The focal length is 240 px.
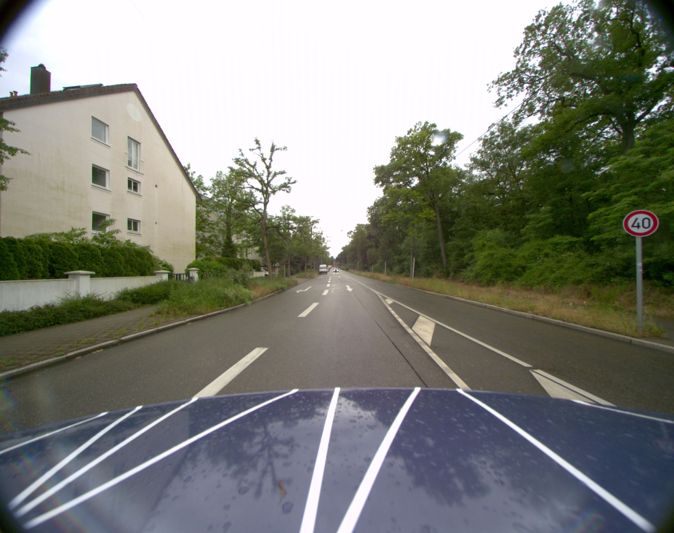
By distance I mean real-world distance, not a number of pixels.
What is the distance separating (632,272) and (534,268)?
4907 millimetres

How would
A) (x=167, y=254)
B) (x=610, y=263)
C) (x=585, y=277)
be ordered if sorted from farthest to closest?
(x=167, y=254) → (x=585, y=277) → (x=610, y=263)

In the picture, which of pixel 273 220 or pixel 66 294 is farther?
pixel 273 220

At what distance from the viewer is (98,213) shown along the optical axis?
45.0ft

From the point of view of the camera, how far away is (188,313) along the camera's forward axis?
7730mm

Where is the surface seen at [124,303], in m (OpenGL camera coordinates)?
(-8.20, -1.42, -9.18)

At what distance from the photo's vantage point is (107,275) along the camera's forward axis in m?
9.32

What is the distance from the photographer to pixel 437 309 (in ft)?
30.9

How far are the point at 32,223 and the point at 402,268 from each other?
41.6m

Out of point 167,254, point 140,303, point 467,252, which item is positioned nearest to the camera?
point 140,303

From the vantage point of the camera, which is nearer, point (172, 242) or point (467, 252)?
point (172, 242)

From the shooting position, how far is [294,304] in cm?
1101

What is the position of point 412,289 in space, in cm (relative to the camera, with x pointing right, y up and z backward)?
(564, -173, -1762)

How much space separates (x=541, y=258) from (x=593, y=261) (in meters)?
3.41

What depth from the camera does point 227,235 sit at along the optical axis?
27.3 meters

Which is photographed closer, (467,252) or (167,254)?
(167,254)

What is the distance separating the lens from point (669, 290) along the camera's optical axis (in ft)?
29.4

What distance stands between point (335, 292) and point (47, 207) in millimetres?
14988

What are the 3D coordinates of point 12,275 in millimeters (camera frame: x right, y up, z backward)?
(-8824, -254, -6507)

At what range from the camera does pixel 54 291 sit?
24.0ft

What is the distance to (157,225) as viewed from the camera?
690 inches

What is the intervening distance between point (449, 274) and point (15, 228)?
3236cm

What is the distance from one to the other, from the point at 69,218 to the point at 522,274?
26858mm
